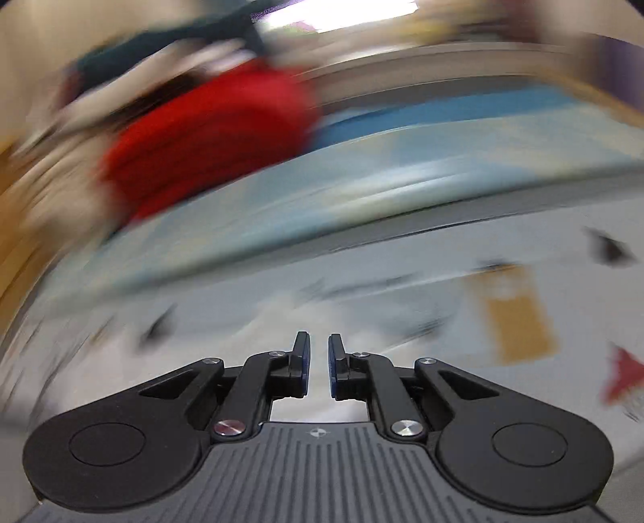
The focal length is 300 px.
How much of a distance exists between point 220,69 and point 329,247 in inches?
22.37

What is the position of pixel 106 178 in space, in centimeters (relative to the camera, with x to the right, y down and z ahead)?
(-57.1, -25.1, 62.9)

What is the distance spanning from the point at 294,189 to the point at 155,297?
312 mm

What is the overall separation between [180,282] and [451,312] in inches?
15.95

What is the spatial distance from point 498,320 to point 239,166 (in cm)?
59.9

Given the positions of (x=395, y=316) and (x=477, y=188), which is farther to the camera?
(x=477, y=188)

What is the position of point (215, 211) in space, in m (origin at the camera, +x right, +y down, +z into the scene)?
(-0.213, -0.123, 0.578)

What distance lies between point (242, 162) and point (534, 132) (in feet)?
2.058

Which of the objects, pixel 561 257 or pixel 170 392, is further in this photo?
pixel 561 257

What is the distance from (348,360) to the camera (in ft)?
0.339

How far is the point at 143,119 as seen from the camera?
23.66 inches

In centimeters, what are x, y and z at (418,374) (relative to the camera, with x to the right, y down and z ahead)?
(3.0, 3.2, 8.6)

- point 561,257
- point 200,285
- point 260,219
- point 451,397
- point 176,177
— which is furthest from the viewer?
point 176,177

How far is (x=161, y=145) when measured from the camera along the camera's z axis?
1.874ft

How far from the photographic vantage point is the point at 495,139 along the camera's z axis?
44.8 cm

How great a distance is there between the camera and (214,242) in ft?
1.593

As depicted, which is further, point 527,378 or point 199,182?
point 199,182

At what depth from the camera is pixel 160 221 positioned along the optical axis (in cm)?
67.3

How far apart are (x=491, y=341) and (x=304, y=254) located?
0.254 metres

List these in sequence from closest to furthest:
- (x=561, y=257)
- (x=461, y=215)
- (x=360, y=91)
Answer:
(x=561, y=257)
(x=461, y=215)
(x=360, y=91)

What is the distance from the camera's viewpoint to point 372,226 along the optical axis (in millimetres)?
393

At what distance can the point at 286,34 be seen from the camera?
2.756 feet

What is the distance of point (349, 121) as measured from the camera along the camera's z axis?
687mm
